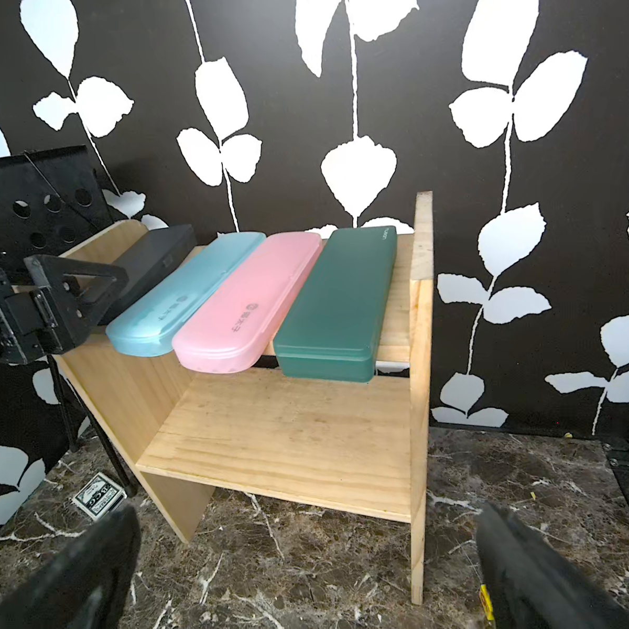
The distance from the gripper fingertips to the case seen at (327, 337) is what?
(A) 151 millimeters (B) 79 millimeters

(A) 151 millimeters

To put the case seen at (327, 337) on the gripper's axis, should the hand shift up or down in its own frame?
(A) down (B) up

(A) down

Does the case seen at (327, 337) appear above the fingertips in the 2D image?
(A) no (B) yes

(B) yes

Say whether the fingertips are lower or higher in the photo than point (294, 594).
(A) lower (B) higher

(B) higher

